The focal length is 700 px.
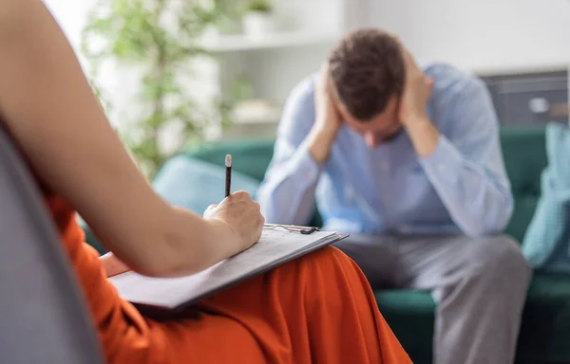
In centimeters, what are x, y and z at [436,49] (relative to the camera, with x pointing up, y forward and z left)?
(68, 358, -78)

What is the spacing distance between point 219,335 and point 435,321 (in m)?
0.84

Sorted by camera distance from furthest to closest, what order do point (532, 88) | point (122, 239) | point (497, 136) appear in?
point (532, 88) → point (497, 136) → point (122, 239)

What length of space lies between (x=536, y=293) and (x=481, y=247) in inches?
7.5

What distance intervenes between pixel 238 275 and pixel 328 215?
121 cm

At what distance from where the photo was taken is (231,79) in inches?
143

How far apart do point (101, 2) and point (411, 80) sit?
4.79 feet

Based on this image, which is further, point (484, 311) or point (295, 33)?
point (295, 33)

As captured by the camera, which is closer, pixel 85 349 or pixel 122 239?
pixel 85 349

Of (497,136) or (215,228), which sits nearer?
(215,228)

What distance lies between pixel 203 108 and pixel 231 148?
1.00 meters

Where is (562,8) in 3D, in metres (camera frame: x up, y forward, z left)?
(0.83, 3.34, -1.33)

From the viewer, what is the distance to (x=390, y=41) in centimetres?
166

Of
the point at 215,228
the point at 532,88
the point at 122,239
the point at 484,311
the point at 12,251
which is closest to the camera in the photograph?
the point at 12,251

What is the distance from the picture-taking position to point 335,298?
93cm

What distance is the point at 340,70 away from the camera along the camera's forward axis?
1.65 metres

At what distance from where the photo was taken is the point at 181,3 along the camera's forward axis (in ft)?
10.5

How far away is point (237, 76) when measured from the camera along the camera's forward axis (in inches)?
142

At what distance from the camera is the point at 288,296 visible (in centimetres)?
91

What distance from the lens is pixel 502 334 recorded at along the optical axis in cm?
141

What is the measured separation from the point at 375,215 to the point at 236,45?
1.81 metres

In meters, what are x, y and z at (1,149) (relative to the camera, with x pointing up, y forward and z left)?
(0.03, 0.56, 0.23)

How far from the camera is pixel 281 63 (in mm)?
3688
